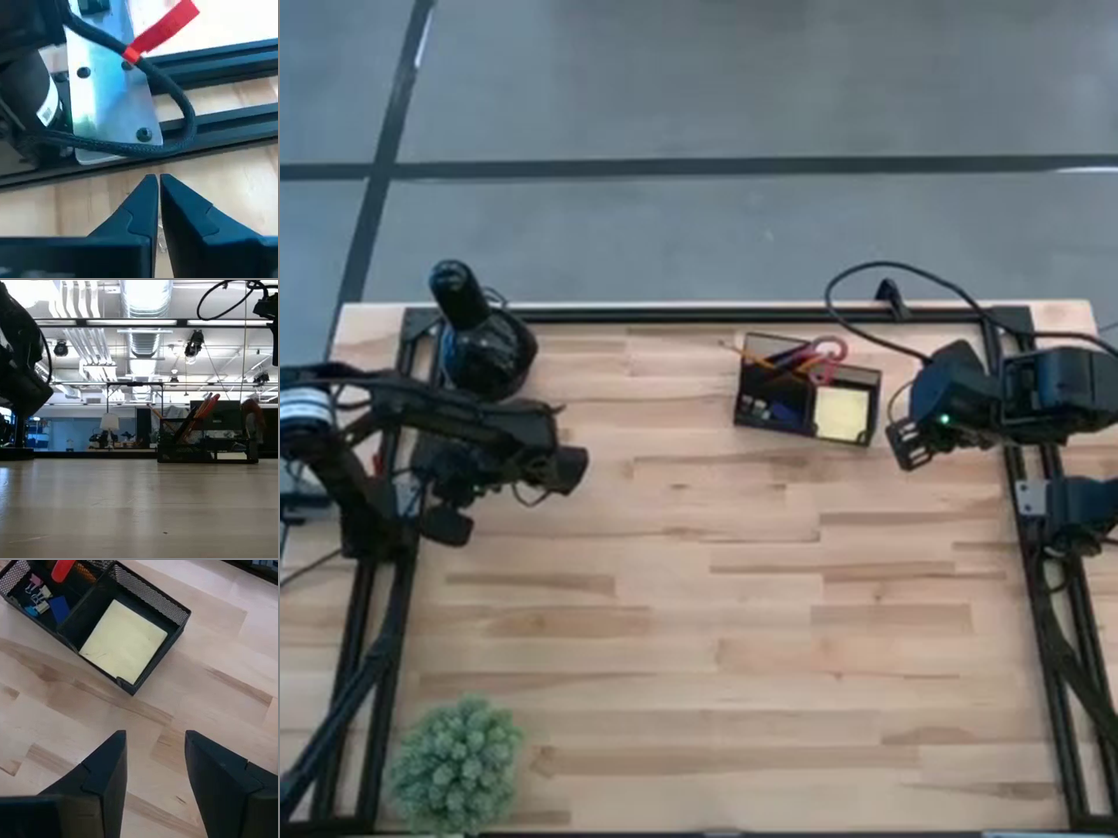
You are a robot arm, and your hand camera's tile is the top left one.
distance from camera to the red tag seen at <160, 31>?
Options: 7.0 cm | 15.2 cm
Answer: 15.2 cm
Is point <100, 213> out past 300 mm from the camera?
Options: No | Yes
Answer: No
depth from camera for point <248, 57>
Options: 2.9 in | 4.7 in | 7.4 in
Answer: 7.4 in
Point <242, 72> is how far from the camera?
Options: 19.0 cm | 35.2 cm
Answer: 19.0 cm
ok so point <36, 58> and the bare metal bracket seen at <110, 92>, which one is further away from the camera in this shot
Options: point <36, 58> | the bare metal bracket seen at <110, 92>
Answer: the bare metal bracket seen at <110, 92>
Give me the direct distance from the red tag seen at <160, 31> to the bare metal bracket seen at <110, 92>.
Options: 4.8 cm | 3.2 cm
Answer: 4.8 cm
